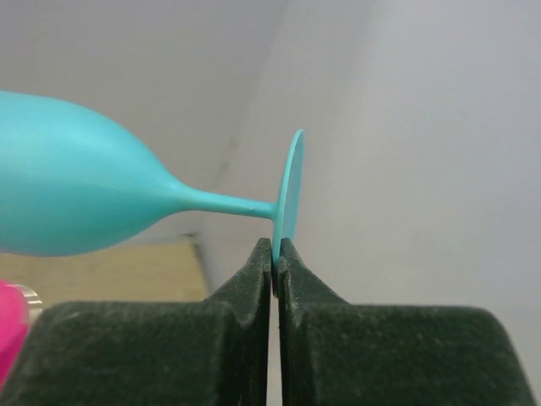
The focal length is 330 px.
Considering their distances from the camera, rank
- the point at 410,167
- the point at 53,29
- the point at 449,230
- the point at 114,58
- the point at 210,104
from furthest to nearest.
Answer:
the point at 210,104 → the point at 114,58 → the point at 53,29 → the point at 410,167 → the point at 449,230

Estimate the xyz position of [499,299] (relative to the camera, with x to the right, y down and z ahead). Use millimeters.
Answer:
(195, 80, 286)

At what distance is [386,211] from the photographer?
38.4cm

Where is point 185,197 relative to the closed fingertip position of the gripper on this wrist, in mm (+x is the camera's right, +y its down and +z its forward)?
(-40, -20, 2)

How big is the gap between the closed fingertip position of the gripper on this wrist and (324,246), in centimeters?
33.2

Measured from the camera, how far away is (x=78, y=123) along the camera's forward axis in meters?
0.143

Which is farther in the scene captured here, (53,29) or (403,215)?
(53,29)

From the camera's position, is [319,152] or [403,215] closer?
[403,215]

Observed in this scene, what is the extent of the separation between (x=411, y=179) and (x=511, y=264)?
0.123 m

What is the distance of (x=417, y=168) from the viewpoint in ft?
1.149

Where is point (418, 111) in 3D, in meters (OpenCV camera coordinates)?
(0.150, -0.101, 0.347)

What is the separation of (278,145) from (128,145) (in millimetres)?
426

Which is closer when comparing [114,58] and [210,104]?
[114,58]

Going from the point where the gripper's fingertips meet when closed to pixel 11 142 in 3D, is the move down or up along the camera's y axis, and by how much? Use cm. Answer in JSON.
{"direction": "up", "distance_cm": 4.1}

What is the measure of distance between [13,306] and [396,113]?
1.347 feet

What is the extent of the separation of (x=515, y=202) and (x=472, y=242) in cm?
5.0

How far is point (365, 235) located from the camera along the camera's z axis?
410 mm

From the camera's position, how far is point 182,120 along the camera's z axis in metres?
0.606

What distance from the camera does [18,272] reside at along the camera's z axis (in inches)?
24.08

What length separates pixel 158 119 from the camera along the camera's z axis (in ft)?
1.921

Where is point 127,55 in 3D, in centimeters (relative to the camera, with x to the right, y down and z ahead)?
(-22.1, -22.5, 48.7)

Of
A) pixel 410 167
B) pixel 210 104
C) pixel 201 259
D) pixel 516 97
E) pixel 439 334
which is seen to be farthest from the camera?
pixel 201 259

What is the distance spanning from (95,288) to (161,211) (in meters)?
0.603

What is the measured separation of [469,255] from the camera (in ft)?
1.007

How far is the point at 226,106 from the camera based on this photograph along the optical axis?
624mm

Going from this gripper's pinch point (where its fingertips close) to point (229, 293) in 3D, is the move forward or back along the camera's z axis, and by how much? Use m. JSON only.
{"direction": "back", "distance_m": 0.064}

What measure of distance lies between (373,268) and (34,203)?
0.352 m
